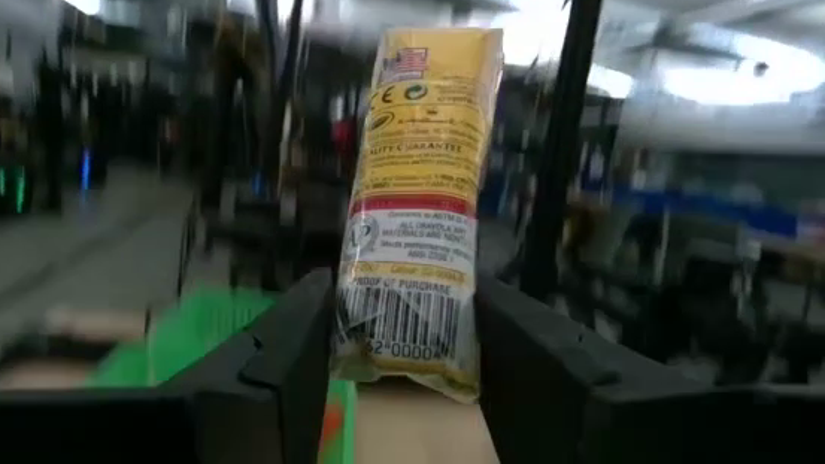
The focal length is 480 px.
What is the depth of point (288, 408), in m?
0.06
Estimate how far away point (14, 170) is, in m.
3.81
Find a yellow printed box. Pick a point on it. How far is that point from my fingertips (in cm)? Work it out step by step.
Where the fingertips would meet: pixel (396, 285), depth: about 11.0 cm
Yellow printed box: pixel (418, 181), depth: about 10.0 cm
Forward = object depth - fingertip depth = 10.0 - 11.0 = -1.0 cm
Right of the fingertips: about 0.4 cm
Down from the fingertips: about -2.3 cm
Straight-line distance = sqrt(forward^2 + right^2 + down^2) = sqrt((-1.0)^2 + 0.4^2 + (-2.3)^2) = 2.5 cm
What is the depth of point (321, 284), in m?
0.10
